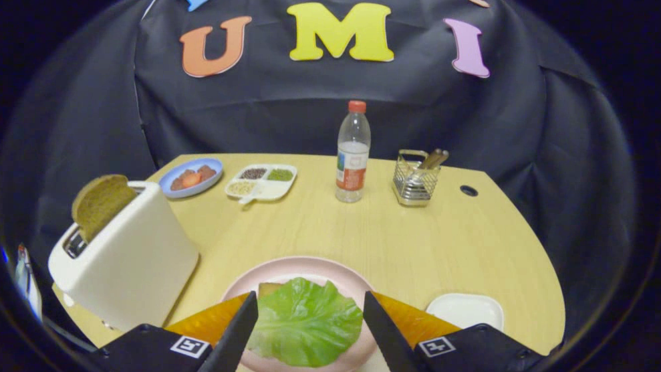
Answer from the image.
Please compare the small white tray at <465, 309> and the spot at <236, 189> and say which is nearer to the camera.
small white tray at <465, 309>
Judge whether the round pink plate at <299, 270> lies more than 0.13 metres away from the camera. Yes or no?
Yes
Would the spot at <333, 128> be farther from the viewpoint than the spot at <334, 221>? Yes or no?
Yes
